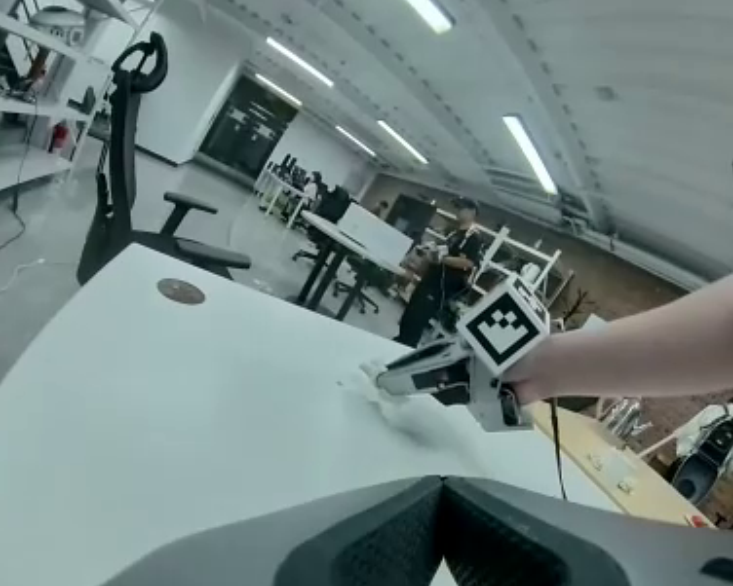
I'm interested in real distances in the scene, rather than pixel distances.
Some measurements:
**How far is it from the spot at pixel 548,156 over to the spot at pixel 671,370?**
3.94 m

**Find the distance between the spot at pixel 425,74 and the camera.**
3.31 m

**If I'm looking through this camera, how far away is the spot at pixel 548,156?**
3.08 m

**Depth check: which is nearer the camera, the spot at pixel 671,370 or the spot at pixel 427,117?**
the spot at pixel 671,370

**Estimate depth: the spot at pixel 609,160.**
2.28 m

